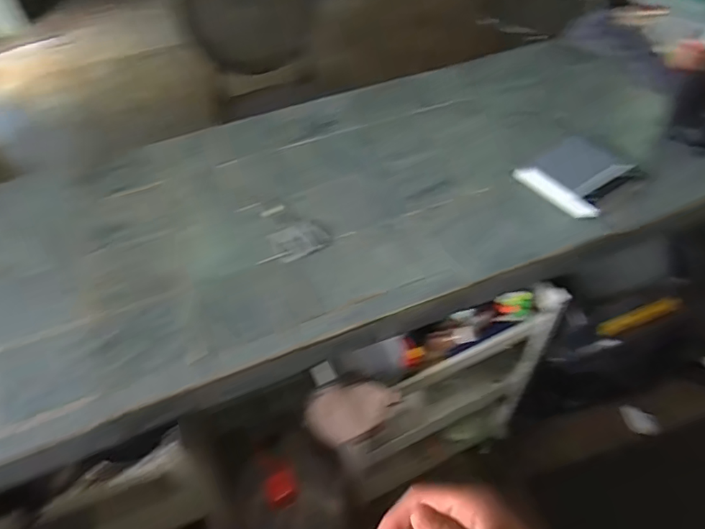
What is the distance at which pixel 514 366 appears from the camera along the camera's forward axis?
1252 millimetres

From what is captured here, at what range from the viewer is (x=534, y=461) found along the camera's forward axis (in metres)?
1.575

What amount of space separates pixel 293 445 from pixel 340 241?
29.38 inches

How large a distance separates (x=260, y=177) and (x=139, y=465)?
22.01 inches

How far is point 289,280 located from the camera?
2.937 ft

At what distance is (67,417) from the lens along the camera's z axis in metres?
0.757

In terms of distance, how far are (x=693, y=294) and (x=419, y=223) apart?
113.7 cm

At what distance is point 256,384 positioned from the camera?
2.743 feet

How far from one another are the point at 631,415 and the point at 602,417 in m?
0.084

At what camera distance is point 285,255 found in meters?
0.915

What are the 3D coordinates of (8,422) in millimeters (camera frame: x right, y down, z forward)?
(-488, 224, 732)

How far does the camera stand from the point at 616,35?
4.463 feet

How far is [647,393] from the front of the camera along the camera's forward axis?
154.3 cm

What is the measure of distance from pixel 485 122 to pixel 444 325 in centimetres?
44.8

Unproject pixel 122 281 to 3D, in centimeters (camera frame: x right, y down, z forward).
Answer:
(-39.9, 2.9, 89.7)

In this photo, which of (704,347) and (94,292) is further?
(704,347)

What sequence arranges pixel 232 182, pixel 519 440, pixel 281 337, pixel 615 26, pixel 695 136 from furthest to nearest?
pixel 519 440 → pixel 615 26 → pixel 695 136 → pixel 232 182 → pixel 281 337

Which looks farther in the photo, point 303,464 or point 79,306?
point 303,464

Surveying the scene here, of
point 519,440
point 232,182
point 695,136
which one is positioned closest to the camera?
point 232,182

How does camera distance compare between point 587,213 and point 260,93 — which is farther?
point 260,93

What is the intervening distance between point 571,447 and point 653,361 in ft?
1.169

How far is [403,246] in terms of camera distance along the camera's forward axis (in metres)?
0.881

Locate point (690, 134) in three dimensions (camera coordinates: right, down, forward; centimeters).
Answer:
(70.6, -27.3, 107.9)
